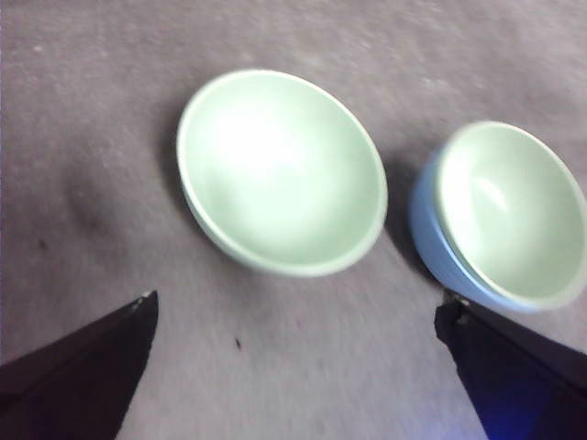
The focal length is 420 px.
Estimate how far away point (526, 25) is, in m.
0.576
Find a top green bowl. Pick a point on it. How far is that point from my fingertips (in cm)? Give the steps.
Where the fingertips would meet: pixel (300, 304), depth ≈ 13.3 cm
Top green bowl: pixel (282, 169), depth ≈ 31.2 cm
Ahead = object depth − fingertip depth = 31.2 − 13.3 = 17.9 cm
Right of the fingertips ≈ -1.4 cm
Down from the fingertips ≈ -6.6 cm
Straight-line distance = √(ahead² + right² + down²) = √(17.9² + (-1.4)² + (-6.6)²) = 19.1 cm
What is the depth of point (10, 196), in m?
0.240
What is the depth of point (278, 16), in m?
0.386
